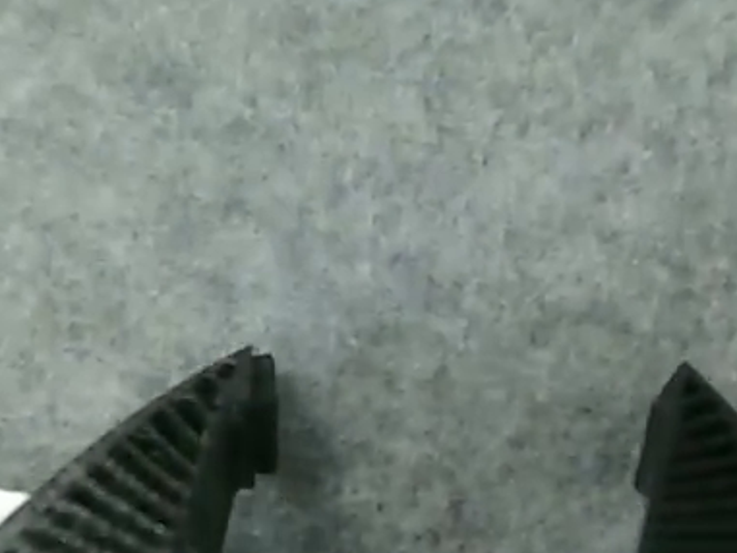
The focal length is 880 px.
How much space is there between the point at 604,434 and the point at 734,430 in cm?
1.9

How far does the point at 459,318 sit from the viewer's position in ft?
0.412

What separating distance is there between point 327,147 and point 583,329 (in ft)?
0.146

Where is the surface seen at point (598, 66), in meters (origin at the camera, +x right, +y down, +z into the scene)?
(0.033, -0.030, 0.127)

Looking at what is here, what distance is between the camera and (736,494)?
10.0 cm

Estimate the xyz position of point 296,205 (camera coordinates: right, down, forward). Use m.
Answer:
(-0.010, -0.010, 0.127)

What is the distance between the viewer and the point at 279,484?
0.410 feet

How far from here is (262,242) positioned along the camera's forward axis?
0.127 meters

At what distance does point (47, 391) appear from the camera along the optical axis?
0.127m

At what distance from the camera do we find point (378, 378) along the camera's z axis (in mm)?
125

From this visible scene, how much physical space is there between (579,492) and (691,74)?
6.1 cm

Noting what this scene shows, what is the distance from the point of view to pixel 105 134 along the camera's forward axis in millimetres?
129

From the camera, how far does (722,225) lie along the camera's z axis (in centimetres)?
12.5

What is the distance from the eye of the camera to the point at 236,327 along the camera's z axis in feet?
0.415

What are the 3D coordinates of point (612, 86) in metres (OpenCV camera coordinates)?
(0.035, -0.027, 0.126)

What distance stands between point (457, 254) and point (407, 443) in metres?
0.028

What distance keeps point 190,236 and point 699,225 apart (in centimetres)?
7.2

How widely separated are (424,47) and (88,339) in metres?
0.065
